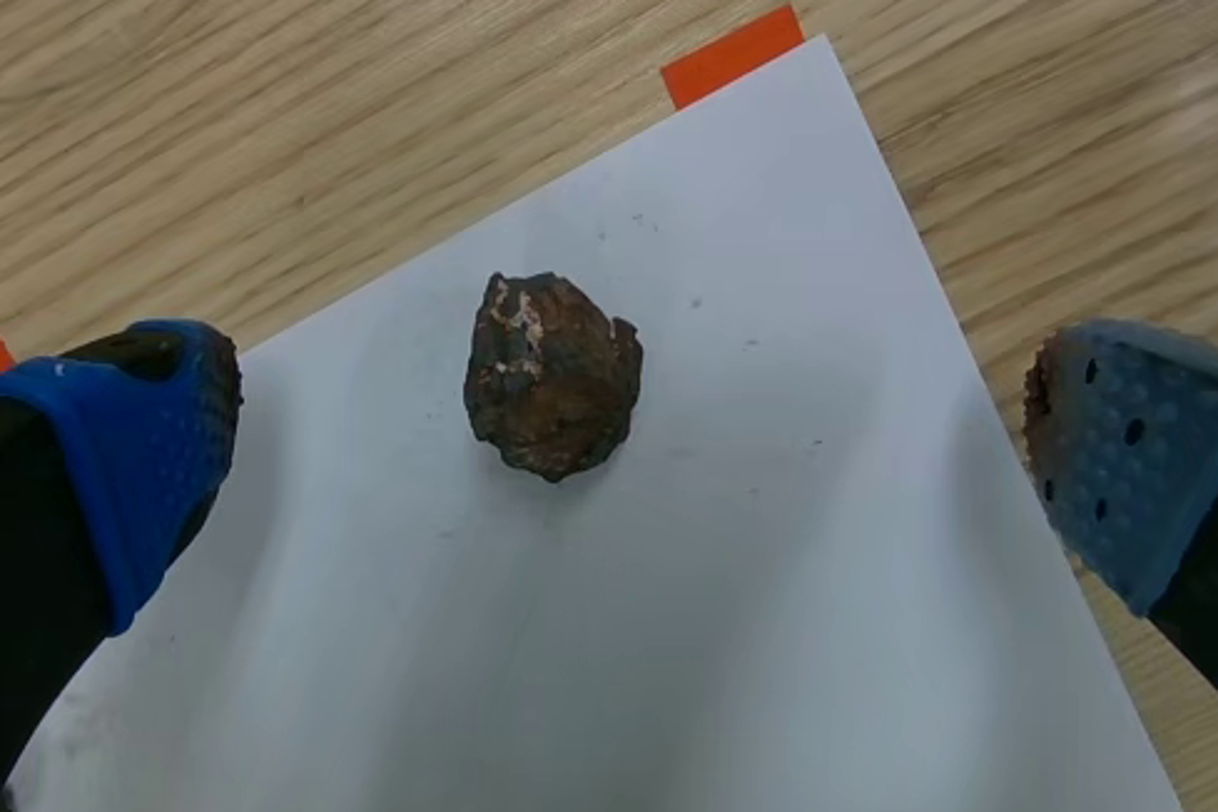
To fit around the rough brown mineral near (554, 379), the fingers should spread 22 millimeters.
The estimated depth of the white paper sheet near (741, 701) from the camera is 146 millimeters.
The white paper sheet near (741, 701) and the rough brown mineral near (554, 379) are 63 millimeters apart.
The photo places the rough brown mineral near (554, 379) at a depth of 116 millimeters.
